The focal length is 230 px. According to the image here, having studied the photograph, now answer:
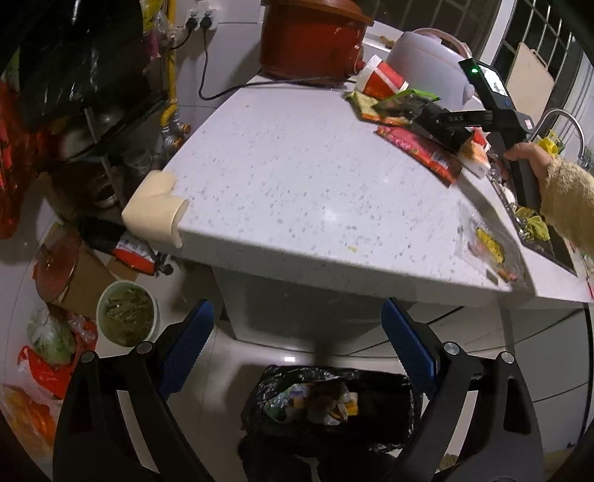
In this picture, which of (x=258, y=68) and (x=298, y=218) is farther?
(x=258, y=68)

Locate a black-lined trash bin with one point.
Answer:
(378, 412)

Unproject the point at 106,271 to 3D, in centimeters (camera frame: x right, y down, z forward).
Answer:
(-83.9, 13.4, 72.8)

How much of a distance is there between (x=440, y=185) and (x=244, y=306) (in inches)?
14.75

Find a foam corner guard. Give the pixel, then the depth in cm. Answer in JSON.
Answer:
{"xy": [152, 204], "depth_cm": 14.8}

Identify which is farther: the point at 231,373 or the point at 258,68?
the point at 231,373

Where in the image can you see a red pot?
(312, 37)

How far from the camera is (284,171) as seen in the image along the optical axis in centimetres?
20.5

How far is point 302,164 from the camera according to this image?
0.709ft

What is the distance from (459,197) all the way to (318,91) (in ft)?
1.01

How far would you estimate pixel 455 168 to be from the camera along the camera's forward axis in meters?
0.27

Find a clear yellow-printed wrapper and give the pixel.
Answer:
(489, 244)

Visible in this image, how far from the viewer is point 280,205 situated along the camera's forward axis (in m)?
0.18

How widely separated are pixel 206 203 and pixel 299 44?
346 millimetres

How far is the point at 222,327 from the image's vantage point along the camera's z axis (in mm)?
801

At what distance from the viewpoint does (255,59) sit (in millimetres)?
474

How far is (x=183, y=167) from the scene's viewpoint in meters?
0.19

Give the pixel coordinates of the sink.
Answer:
[535, 222]

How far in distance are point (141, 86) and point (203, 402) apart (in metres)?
1.07

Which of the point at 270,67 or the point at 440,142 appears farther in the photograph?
the point at 270,67

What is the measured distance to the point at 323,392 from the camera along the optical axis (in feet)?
2.10

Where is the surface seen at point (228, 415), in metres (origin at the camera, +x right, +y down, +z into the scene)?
(-0.252, 0.624, 0.613)
